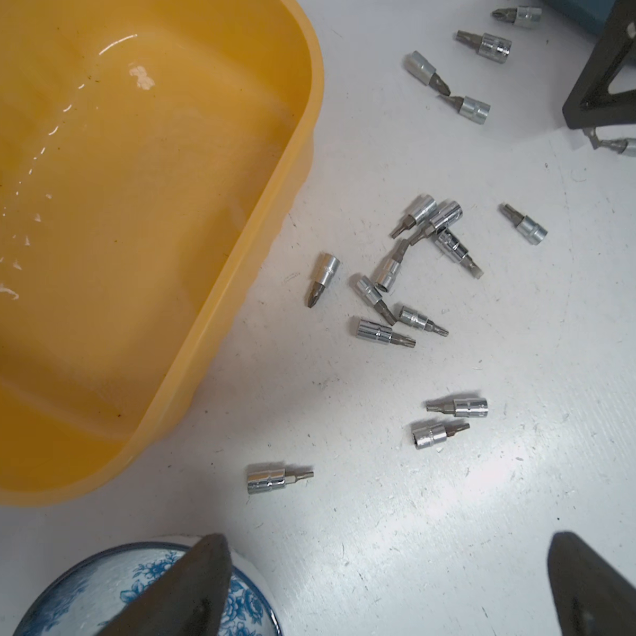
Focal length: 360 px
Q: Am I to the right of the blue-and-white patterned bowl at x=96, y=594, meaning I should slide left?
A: yep
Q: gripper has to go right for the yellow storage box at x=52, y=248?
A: nope
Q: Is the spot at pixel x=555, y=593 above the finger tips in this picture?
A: nope
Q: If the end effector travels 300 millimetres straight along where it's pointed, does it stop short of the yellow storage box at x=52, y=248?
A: nope
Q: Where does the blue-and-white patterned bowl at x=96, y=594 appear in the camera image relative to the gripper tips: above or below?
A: below
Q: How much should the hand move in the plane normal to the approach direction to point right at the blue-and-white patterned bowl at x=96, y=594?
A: 12.5 centimetres left, 9.5 centimetres down
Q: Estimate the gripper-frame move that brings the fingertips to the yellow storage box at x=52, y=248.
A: 18.1 centimetres left, 3.3 centimetres up, 14.6 centimetres forward
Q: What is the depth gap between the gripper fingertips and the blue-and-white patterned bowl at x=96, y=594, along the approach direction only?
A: 3.6 centimetres
